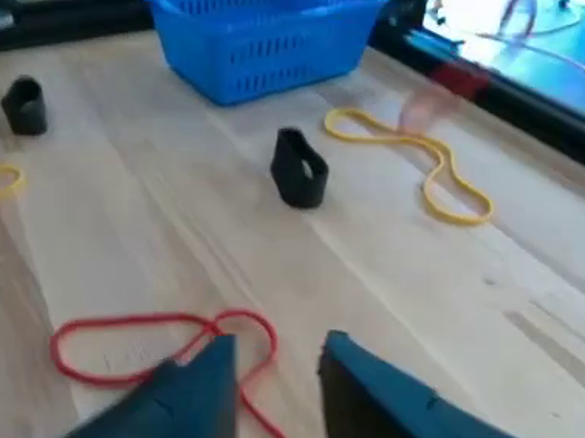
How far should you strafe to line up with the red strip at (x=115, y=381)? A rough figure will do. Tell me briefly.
For the red strip at (x=115, y=381): 6 cm to the left.

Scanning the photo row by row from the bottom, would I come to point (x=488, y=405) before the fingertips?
Yes.

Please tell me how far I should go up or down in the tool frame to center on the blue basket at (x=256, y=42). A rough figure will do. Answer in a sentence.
The up/down move of the end effector in its own frame that lines it up with the blue basket at (x=256, y=42) is 8 cm up.

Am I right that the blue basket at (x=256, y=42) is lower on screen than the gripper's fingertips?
No.

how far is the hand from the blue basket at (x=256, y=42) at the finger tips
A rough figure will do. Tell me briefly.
28 cm in a straight line.

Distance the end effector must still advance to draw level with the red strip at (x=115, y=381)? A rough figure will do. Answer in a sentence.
It's 7 cm.

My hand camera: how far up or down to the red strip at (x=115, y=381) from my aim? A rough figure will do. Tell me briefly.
Around 5 cm down, I think.

